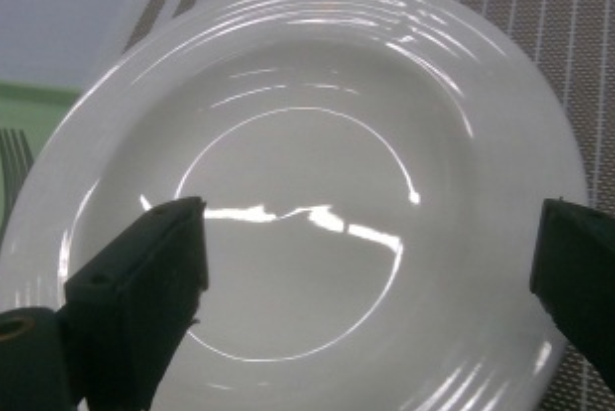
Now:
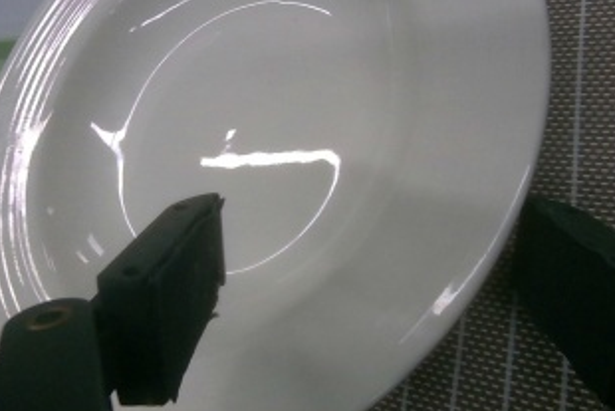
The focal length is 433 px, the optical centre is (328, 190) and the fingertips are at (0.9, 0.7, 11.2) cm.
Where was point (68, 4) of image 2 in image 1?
[132, 68]
